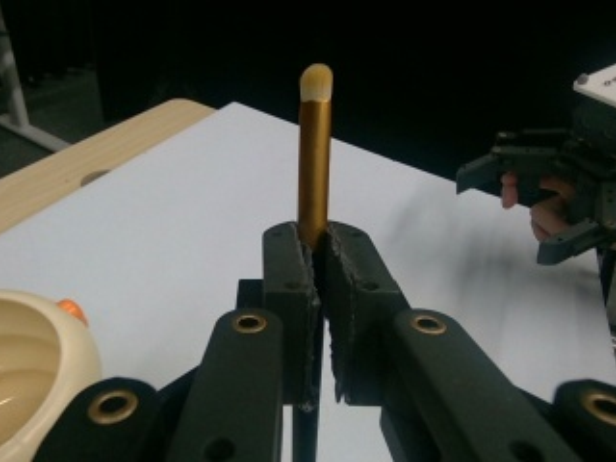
(1) For the point at (507,366) and the point at (51,337), how much farther from the camera is the first? [m] No need to be exact. Answer in a sentence.
Solution: How much farther the point at (507,366) is than the point at (51,337) from the camera: 0.15 meters.
(2) Report the depth value at the point at (280,272). [m] No need to be exact. Answer in a sentence.
Solution: From the viewpoint of this photo, the point at (280,272) is 0.08 meters away.
(3) Give me the direct distance from the point at (280,272) to the point at (51,337). [m] No need to be exact. Answer in a sentence.
Solution: The point at (280,272) and the point at (51,337) are 0.17 meters apart.
(4) If I'm looking through this camera, how far away is the point at (222,412)? [m] No need to be exact. Answer in a sentence.
Solution: From the viewpoint of this photo, the point at (222,412) is 0.05 meters away.
(5) Which has the lower depth value, the point at (310,241) or the point at (584,310)? Answer in a sentence.
Solution: In the depth comparison of the point at (310,241) and the point at (584,310), the closer one is the point at (310,241).
(6) Let me know the depth of the point at (593,93). [m] No need to be exact. Answer in a sentence.
Solution: From the viewpoint of this photo, the point at (593,93) is 0.32 meters away.
